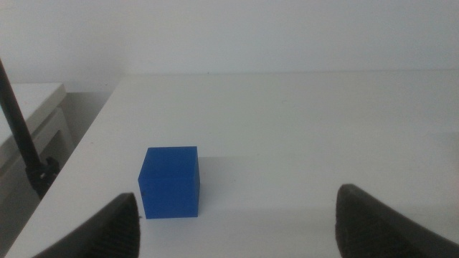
end effector tip to the blue cube distance: 192 millimeters
